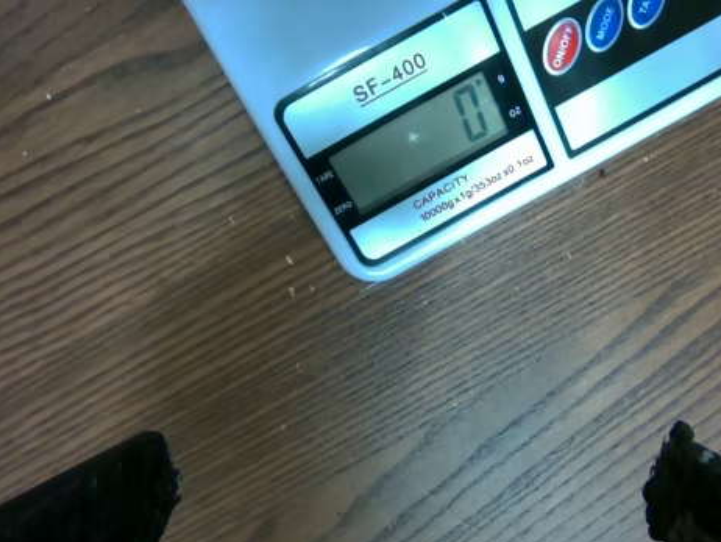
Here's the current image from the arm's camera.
**My fingers vs the scale near (x=389, y=94): how far apart, left to right? Reply in plain English.**
About 0.9 centimeters left, I think.

**Going 5.1 centimeters along the direction the fingers point: short of the scale near (x=389, y=94) still? Return a boolean.**
true

**From the hand camera, give the scale near (x=389, y=94)'s vertical offset from the gripper centerline. Reply in plain English.**
You need 5.7 centimeters up.

